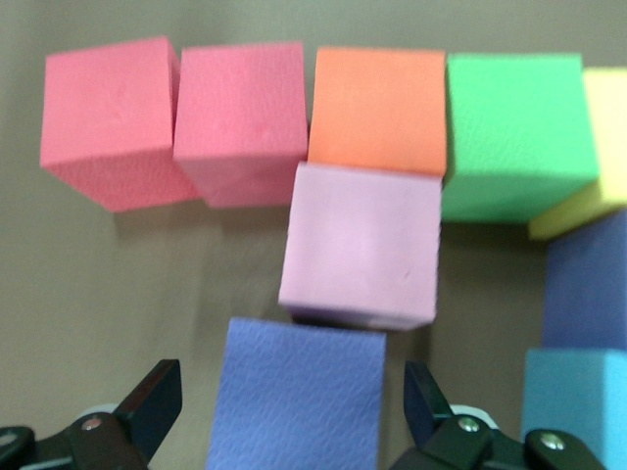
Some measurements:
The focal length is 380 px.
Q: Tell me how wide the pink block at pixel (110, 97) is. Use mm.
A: ~61 mm.
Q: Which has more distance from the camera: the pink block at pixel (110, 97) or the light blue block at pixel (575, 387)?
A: The pink block.
